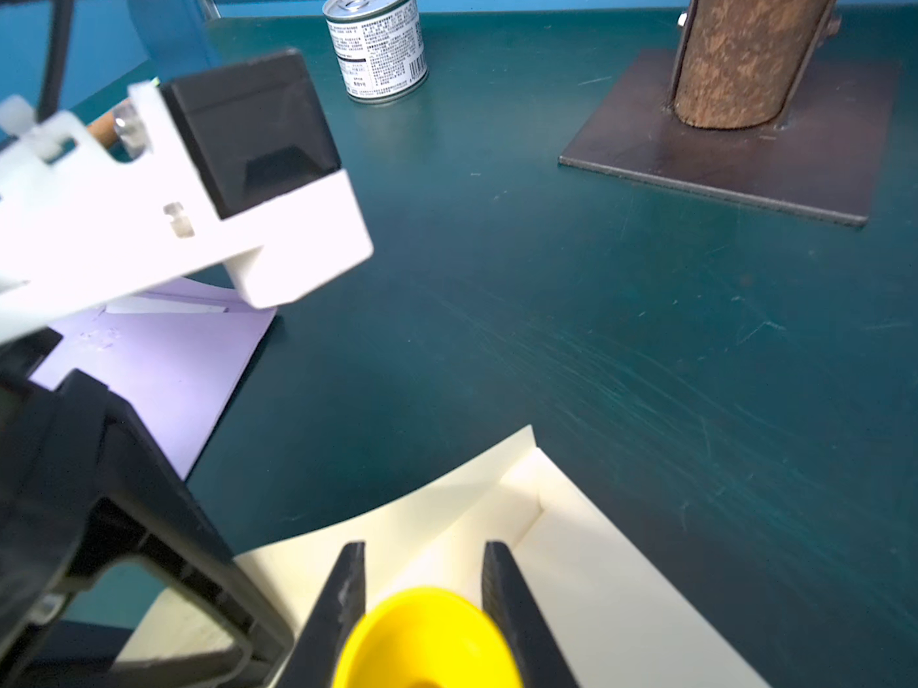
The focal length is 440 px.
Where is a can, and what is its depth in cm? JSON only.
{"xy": [373, 10], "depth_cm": 33.3}
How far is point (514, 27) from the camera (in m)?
0.427
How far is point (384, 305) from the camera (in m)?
0.235
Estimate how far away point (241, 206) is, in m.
0.090
